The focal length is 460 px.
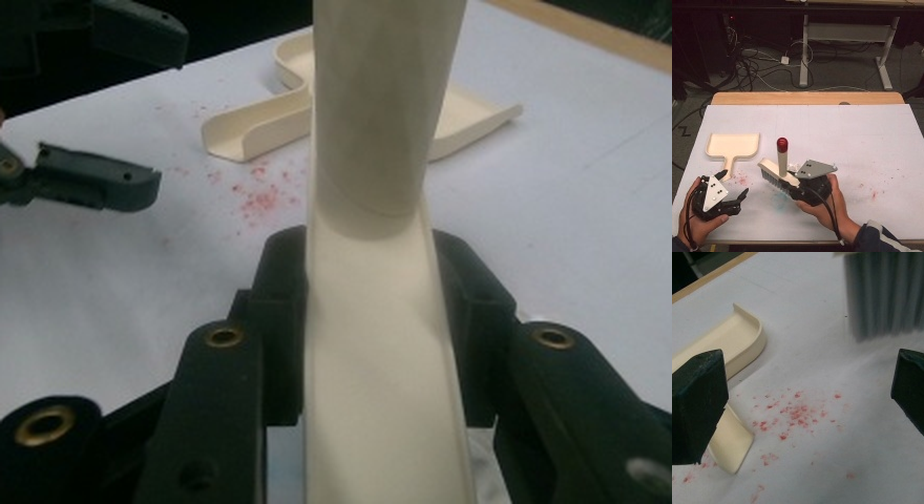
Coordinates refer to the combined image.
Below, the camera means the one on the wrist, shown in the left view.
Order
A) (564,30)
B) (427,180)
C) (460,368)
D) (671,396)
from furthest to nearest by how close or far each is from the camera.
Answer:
(564,30), (427,180), (671,396), (460,368)

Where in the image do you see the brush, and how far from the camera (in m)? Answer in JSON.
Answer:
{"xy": [374, 158], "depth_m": 0.088}

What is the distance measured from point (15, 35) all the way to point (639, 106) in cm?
37.0

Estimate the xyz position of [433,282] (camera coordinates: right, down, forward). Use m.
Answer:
(0.020, 0.006, 0.092)

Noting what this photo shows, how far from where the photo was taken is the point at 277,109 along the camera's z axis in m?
0.296

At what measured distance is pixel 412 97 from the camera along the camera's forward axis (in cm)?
7.8

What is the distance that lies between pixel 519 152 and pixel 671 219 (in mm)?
89

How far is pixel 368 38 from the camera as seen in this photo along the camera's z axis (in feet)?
0.229

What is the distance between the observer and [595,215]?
0.251m

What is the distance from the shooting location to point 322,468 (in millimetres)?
70

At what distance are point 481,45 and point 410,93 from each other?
14.18 inches

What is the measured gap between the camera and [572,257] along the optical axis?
23.0cm

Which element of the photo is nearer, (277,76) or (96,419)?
(96,419)

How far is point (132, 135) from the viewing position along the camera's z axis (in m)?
0.303

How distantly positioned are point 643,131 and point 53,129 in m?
0.397

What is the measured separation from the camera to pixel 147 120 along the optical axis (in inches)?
12.37

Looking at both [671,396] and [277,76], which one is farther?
[277,76]

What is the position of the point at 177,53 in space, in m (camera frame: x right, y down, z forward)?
(-0.075, -0.094, 0.212)
